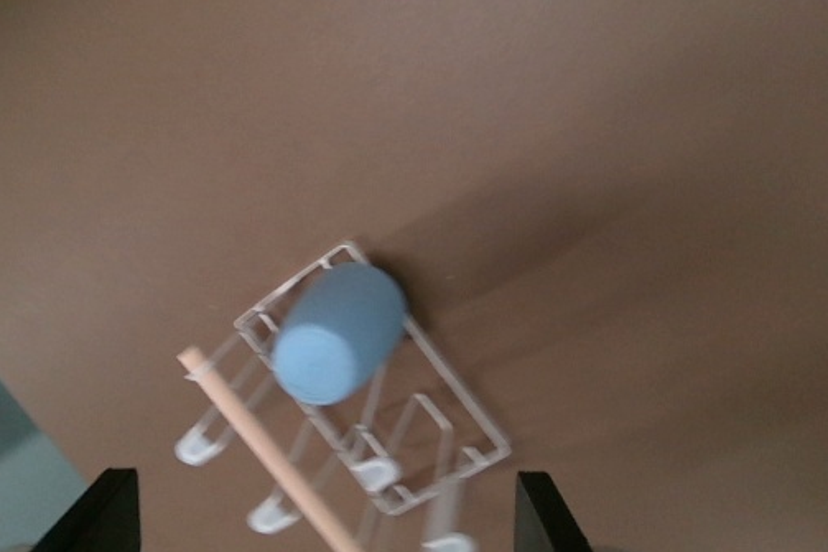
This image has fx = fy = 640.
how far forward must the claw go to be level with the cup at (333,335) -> About 21.9 cm
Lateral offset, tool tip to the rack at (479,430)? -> 10.3 cm right
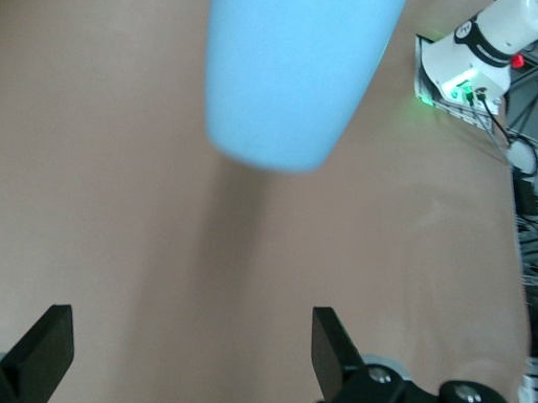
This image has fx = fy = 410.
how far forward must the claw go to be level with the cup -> About 4.7 cm
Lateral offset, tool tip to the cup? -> 5.3 cm right
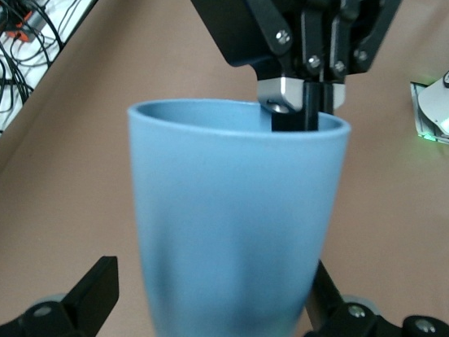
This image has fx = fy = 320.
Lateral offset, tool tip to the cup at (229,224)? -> 1.0 cm right
